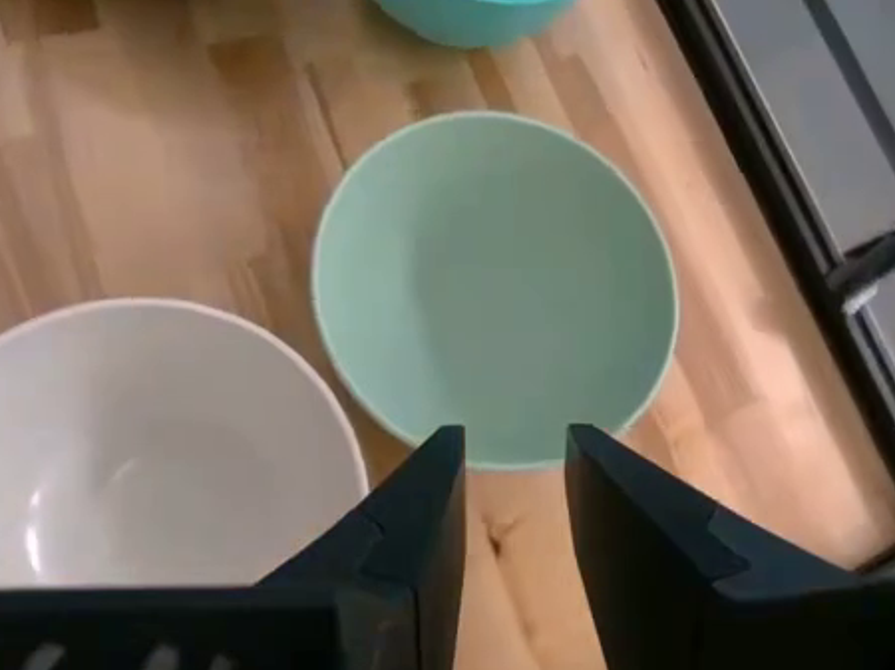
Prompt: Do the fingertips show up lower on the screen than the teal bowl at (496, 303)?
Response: Yes.

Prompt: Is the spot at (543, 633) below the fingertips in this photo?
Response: Yes.

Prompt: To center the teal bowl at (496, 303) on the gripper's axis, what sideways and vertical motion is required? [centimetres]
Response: 0.7 centimeters right, then 4.2 centimeters down.

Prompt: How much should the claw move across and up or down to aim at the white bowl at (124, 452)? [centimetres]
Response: 14.9 centimeters left, then 8.0 centimeters down.

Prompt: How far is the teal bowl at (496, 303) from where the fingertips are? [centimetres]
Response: 22.5 centimeters.

